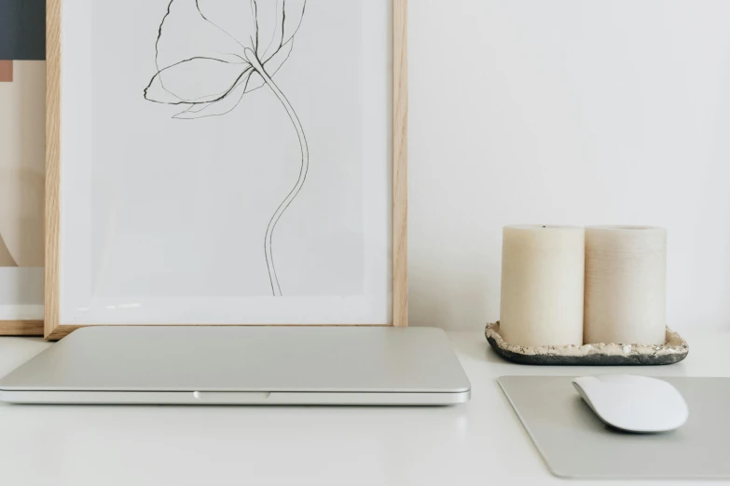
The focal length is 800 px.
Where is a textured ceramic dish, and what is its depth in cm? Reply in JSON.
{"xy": [590, 352], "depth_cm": 81.9}
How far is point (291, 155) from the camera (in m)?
0.931
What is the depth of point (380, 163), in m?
0.929
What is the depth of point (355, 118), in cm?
93.1
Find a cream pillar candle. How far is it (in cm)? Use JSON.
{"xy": [542, 285], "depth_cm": 83.2}
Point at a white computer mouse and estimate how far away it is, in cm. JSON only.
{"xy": [634, 402], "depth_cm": 66.0}
